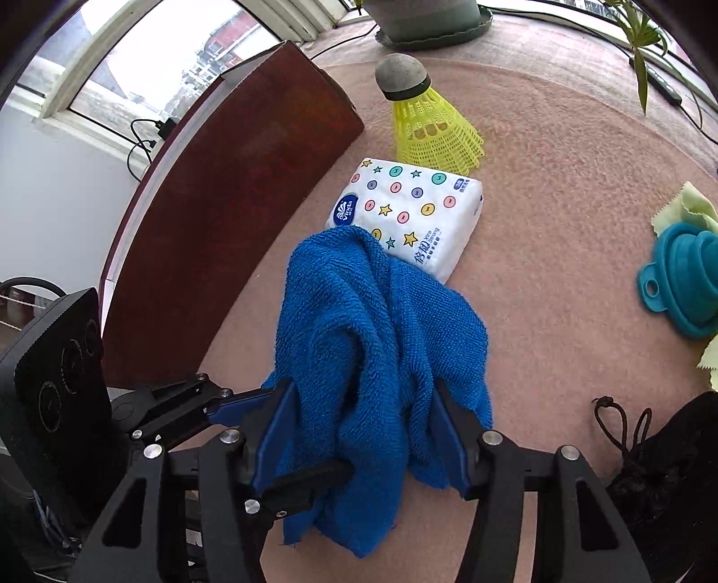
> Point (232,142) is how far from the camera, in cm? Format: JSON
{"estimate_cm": 13.7}
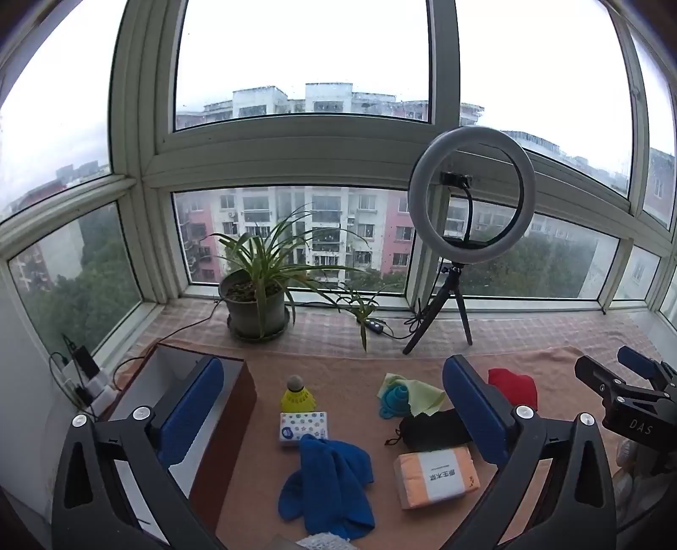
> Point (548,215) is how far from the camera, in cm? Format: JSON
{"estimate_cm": 52.0}
